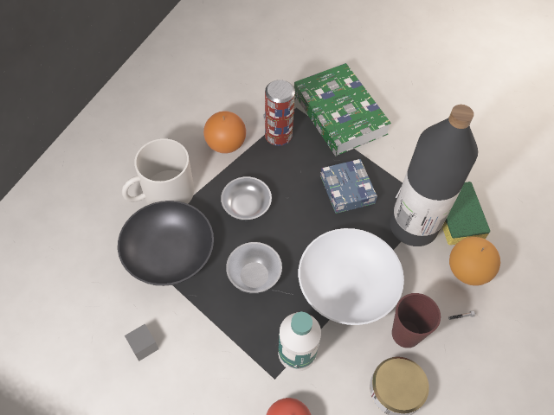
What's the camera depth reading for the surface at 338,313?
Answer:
0.999 meters
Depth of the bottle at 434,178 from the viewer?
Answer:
0.899 meters
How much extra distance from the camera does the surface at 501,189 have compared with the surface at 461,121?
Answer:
0.317 meters
